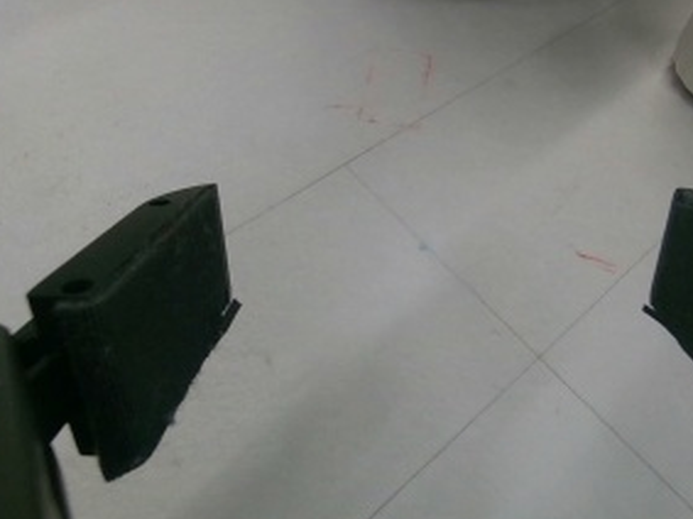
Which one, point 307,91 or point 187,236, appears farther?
point 307,91

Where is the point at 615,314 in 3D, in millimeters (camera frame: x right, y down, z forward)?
(85, 17, 159)

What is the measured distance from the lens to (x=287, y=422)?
5.68 inches

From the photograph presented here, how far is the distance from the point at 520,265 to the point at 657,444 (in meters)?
0.07

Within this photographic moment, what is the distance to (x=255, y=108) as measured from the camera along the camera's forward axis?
20.3 cm

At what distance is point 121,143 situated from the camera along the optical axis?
0.19 m

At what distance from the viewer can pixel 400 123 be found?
0.656ft

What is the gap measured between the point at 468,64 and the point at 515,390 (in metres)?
0.14

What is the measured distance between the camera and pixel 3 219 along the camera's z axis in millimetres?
177

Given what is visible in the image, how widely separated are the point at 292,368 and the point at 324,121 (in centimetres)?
9.6

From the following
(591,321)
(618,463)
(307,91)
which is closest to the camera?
(618,463)

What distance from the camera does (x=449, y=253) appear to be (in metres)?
0.17

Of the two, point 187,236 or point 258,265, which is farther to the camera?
point 258,265

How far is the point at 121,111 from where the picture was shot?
20.2cm

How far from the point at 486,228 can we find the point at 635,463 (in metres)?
0.08

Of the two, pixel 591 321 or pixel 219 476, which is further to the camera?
pixel 591 321

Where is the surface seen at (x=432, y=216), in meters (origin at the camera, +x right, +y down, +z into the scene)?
(0.029, -0.015, 0.178)

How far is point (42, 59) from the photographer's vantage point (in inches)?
8.50

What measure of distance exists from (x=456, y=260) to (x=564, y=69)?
0.11 m

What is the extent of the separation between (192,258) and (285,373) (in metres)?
0.07

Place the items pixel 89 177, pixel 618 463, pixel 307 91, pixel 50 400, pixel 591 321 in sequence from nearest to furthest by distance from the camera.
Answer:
pixel 50 400 → pixel 618 463 → pixel 591 321 → pixel 89 177 → pixel 307 91

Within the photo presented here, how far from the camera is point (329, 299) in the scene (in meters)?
0.16

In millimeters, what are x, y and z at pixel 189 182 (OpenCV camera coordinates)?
(-52, -26, 186)
